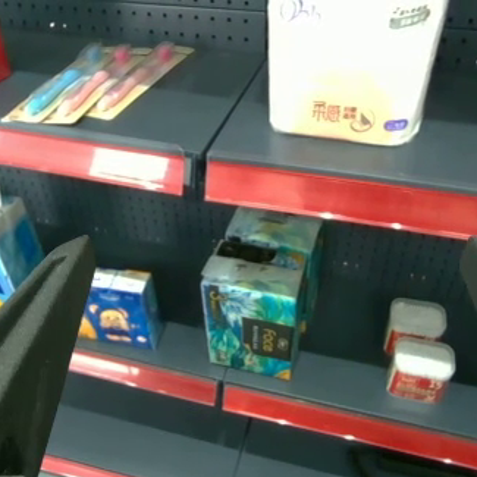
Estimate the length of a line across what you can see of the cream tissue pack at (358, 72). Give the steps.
True span ~ 15.2 cm
Endpoints: (270, 72), (430, 72)
Span in the image = 430 - 270 = 160 px
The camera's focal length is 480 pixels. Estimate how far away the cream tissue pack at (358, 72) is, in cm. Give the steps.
Distance from the camera = focal length * true span / span in the image = 480 * 15.2 / 160 = 45.6 cm
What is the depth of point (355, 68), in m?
0.451
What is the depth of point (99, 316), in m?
0.735
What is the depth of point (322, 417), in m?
0.716
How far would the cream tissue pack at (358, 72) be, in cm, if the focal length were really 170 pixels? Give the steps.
Distance from the camera = focal length * true span / span in the image = 170 * 15.2 / 160 = 16.1 cm
